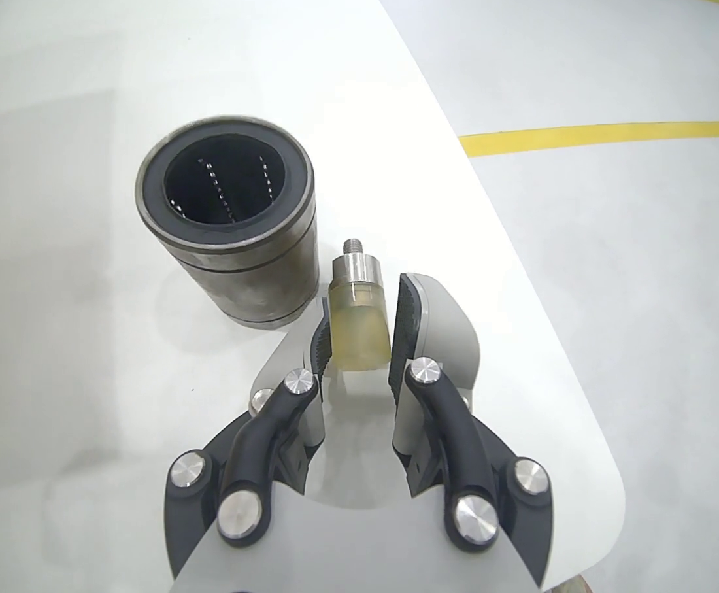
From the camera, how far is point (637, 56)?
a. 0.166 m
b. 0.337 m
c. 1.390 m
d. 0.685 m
c
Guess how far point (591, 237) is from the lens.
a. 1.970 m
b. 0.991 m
b
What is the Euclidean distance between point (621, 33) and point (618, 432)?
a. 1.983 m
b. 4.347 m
a
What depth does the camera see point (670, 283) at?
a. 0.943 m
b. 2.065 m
a
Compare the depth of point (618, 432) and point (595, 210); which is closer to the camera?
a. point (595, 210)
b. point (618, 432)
b
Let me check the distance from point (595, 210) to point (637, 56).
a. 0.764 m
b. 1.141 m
b
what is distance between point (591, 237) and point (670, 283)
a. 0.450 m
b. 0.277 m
b
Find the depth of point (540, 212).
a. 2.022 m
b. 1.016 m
b
